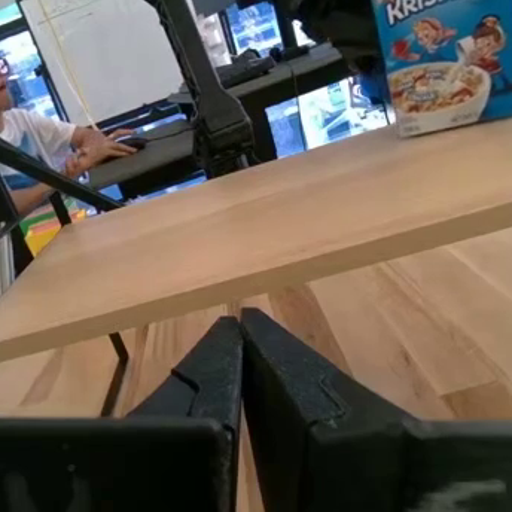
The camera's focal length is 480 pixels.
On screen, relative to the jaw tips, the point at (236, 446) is lower.
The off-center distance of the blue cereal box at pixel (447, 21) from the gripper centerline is 0.14 m to the right.
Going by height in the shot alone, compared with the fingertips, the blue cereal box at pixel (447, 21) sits higher.
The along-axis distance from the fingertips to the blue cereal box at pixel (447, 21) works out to 0.22 m.
